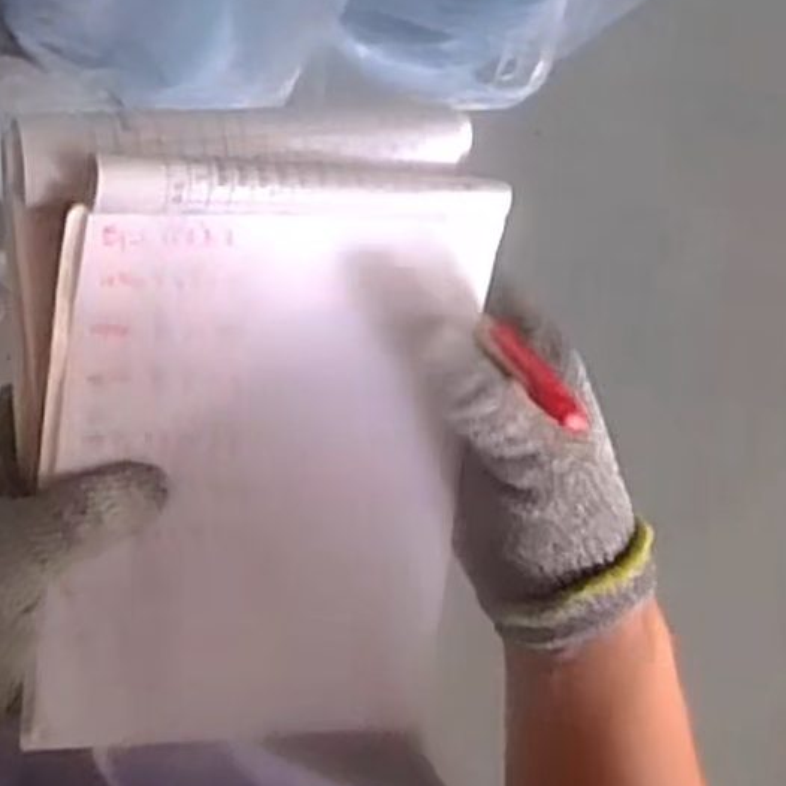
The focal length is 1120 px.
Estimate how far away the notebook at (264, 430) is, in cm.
35.5
